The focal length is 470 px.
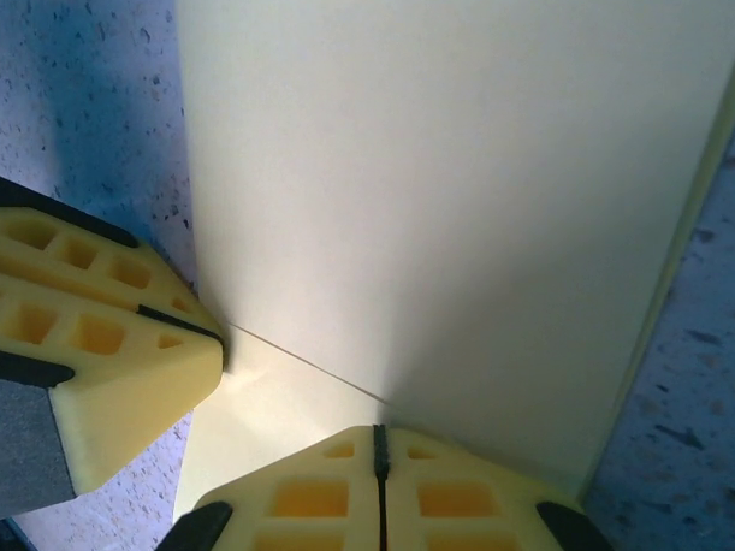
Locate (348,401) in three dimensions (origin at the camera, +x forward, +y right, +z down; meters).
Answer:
(0.098, -0.004, 0.026)

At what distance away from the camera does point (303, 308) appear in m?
0.100

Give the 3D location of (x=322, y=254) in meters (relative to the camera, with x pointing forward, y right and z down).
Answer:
(0.093, -0.009, -0.004)

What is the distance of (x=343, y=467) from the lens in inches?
2.87

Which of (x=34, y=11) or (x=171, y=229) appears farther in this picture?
(x=34, y=11)

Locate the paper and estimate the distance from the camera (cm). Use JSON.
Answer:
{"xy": [446, 164], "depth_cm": 7.2}

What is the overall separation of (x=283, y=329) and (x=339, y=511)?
0.046 meters

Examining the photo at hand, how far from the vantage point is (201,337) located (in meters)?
0.114

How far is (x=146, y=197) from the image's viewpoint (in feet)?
0.431

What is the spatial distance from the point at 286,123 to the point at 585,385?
0.229 feet

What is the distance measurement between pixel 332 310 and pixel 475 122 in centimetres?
4.6

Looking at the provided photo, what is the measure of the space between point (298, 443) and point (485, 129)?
83 millimetres

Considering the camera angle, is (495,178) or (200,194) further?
(200,194)

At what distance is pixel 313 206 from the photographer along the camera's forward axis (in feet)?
0.301

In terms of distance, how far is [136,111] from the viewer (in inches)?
4.91

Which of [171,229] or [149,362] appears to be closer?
[149,362]

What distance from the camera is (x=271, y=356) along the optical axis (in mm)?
112

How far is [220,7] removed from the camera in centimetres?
9.6
